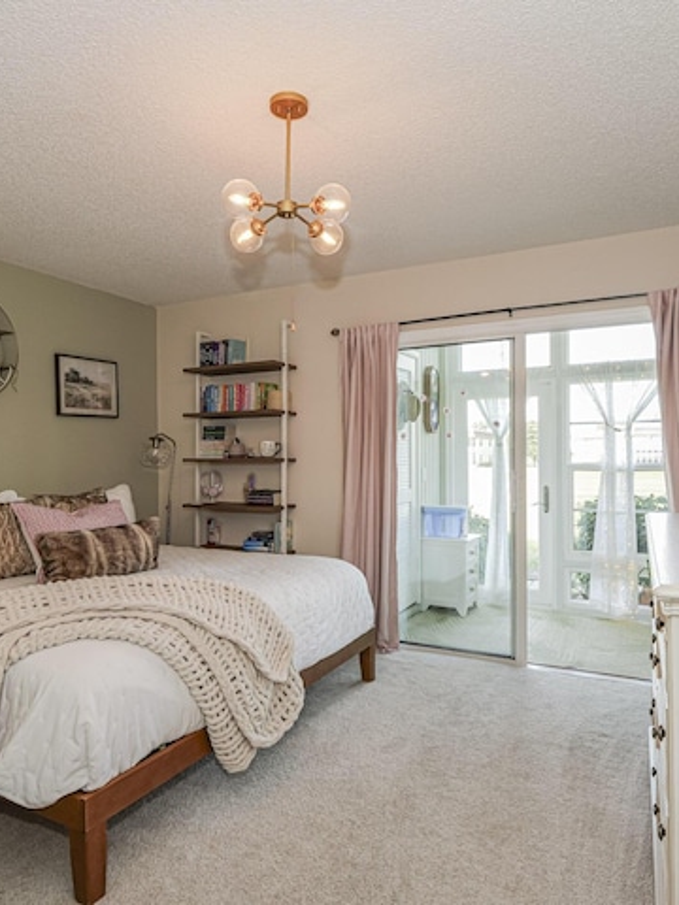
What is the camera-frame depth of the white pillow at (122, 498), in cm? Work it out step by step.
Edges: (121, 483), (130, 523)
Actual size parallel to the image plane: about 25.5 cm
Size in the image = sqrt((130 - 121)^2 + (523 - 483)^2) = 41 px
Focal length: about 610 px
Depth = focal length * actual size / size in the image = 610 * 25.5 / 41 = 379.4 cm
